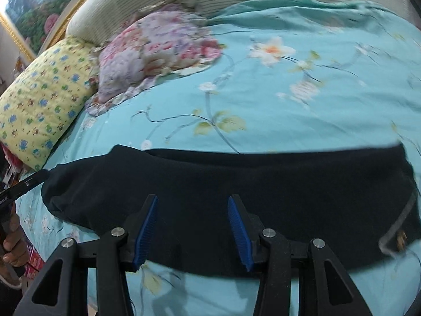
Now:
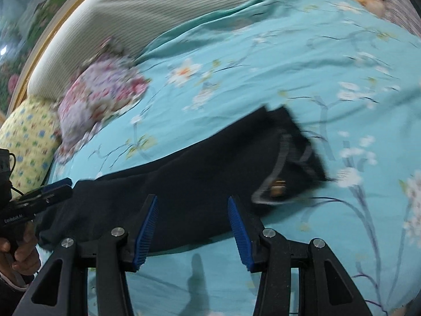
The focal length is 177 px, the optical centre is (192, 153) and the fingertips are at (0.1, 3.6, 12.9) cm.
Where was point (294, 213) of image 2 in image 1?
[392, 262]
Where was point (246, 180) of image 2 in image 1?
[374, 221]
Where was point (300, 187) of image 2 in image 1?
[408, 242]
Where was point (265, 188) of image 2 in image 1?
[390, 237]
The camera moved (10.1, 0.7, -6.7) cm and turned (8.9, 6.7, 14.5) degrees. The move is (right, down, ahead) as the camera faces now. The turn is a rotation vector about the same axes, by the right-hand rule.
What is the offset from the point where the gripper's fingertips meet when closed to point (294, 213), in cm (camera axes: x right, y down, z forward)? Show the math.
Same point in image 1: (392, 262)
Lens distortion: too large to triangulate
Depth by eye ≈ 12.4 cm
Right of the camera ≈ 8.5 cm
Down from the camera ≈ 5.0 cm
From the fingertips = (right, down, depth) - fingertips = (8.5, 5.0, 12.4) - (0.1, 3.6, 12.9) = (8.4, 1.4, -0.5) cm
Would the fingertips close on that exact spot? no
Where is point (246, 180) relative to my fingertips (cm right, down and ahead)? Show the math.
Same point in image 1: (374, 221)
Lens distortion: too large to triangulate
Depth by eye ≈ 15.5 cm
Right of the camera ≈ 4.9 cm
Down from the camera ≈ 2.5 cm
From the fingertips = (right, down, depth) - fingertips = (4.9, 2.5, 15.5) - (0.1, 3.6, 12.9) = (4.8, -1.1, 2.6) cm
Would the fingertips close on that exact spot? no
